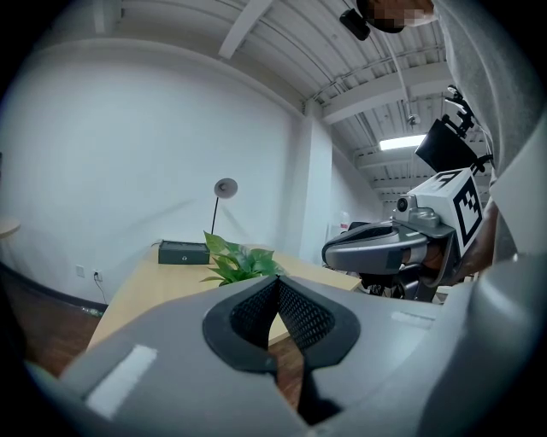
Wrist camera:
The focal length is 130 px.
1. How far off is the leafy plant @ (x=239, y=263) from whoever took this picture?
9.6 in
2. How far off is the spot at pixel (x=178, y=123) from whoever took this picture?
30.5 in
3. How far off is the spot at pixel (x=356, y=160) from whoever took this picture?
108.5 in
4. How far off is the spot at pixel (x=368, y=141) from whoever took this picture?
84.5 in
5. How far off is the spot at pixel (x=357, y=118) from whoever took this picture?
65.1 in
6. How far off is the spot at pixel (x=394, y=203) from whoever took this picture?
158.9 in
